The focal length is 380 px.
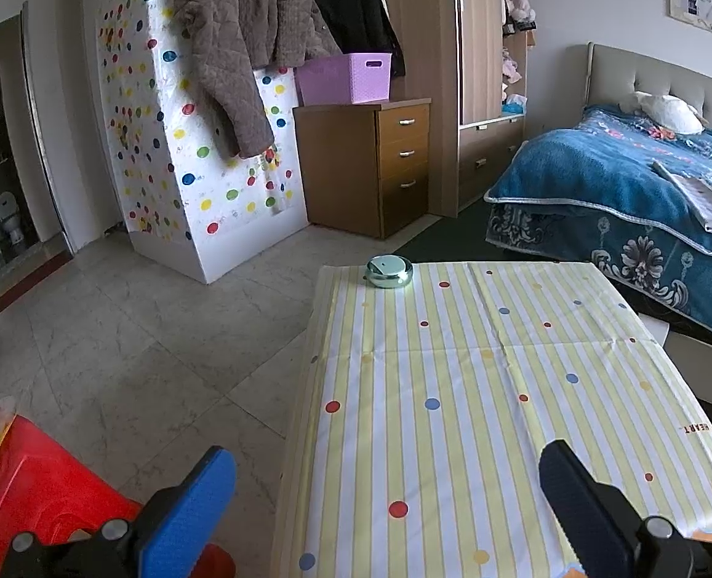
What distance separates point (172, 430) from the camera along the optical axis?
908 mm

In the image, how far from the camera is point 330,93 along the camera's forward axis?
1467 millimetres

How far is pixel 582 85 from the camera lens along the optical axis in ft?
6.51

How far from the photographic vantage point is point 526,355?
1.315 ft

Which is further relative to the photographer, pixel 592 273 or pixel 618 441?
pixel 592 273

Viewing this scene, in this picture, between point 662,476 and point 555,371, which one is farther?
point 555,371

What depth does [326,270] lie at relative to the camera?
0.64 m

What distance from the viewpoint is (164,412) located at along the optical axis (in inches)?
37.89

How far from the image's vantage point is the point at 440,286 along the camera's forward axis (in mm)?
540

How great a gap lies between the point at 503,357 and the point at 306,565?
0.30 m

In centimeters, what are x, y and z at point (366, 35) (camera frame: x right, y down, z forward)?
(2.1, -117.1, 146.0)

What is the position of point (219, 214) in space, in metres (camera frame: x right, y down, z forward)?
(-0.556, -0.316, 1.464)

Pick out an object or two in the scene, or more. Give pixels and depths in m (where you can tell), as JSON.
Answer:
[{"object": "red plastic stool", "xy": [50, 485]}, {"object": "blue cover", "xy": [696, 227], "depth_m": 0.470}, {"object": "small round teal tin", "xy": [389, 272], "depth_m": 0.541}, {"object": "yellow-and-white striped cloth", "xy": [480, 399], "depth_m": 0.356}]

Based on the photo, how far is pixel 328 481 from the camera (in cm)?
29.5

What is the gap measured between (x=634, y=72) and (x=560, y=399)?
2544 mm

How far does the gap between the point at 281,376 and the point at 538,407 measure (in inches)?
32.42

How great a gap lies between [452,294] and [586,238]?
36.8 cm

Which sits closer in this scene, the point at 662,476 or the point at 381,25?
the point at 662,476
